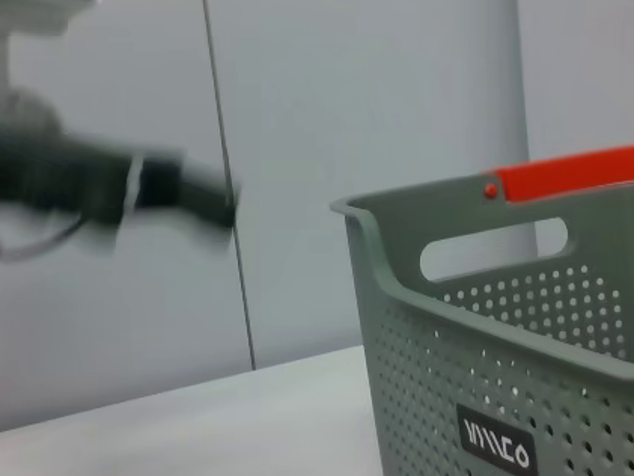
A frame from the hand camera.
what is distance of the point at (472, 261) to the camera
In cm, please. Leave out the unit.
97.9
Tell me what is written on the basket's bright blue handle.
The handle is red, with no visible writing.
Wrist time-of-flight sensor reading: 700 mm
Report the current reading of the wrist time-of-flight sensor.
The wrist time-of-flight sensor reads 700 mm.
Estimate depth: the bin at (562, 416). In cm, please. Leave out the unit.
35.5
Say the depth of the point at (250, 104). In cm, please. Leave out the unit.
87.3
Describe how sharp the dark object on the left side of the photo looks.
Blurry and out of focus.
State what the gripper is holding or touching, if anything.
The gripper does not appear to be holding or touching anything.
